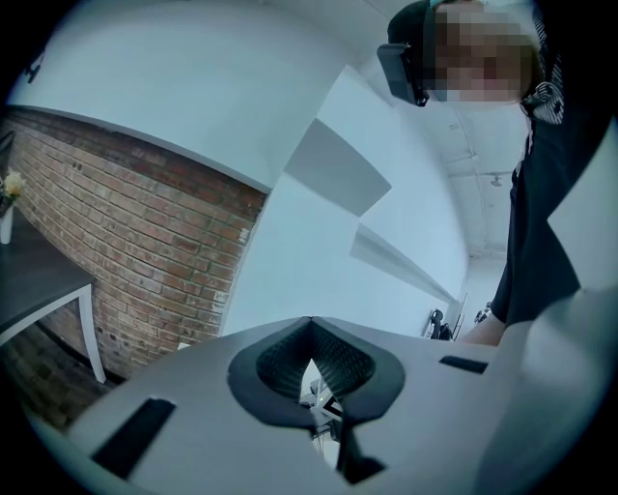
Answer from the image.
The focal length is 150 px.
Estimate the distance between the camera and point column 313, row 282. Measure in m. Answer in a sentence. Looking through the camera, point column 313, row 282 is about 0.553 meters away.
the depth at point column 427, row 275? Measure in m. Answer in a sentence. The distance between the camera and point column 427, row 275 comes out to 1.131 meters.
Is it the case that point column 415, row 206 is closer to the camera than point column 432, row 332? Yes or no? yes
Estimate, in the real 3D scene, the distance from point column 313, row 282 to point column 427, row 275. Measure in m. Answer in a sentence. Between point column 313, row 282 and point column 427, row 275, the distance is 1.241 meters.
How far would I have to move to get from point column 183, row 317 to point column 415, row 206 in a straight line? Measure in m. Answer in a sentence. The actual distance between point column 183, row 317 and point column 415, row 206 is close to 1.528 meters.
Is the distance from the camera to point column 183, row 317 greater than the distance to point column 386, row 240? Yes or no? no
